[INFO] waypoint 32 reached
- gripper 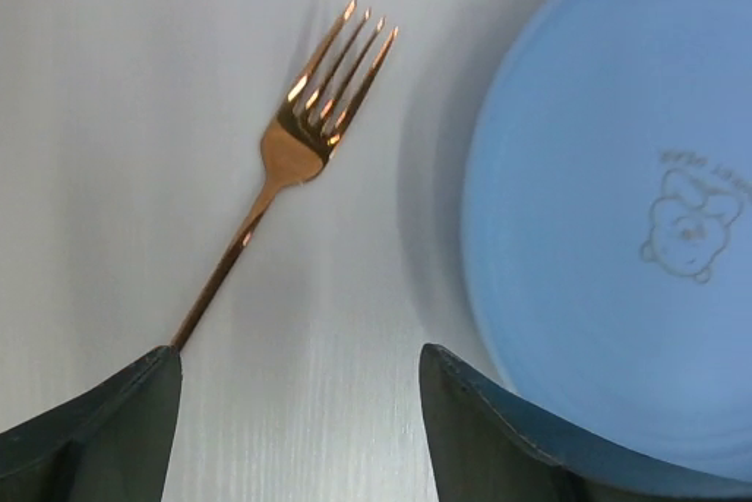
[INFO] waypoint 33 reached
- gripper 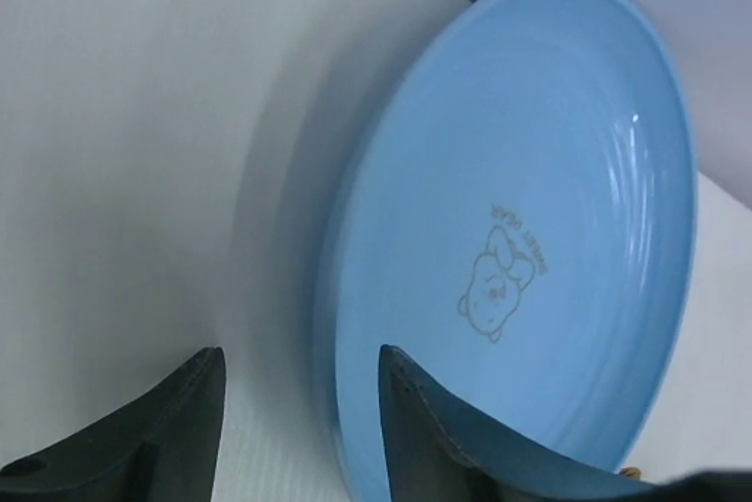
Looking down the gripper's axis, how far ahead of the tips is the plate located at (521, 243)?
~6.6 centimetres
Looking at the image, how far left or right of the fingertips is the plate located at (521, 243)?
right 8.2 centimetres
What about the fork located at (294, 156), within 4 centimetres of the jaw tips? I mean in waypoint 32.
no
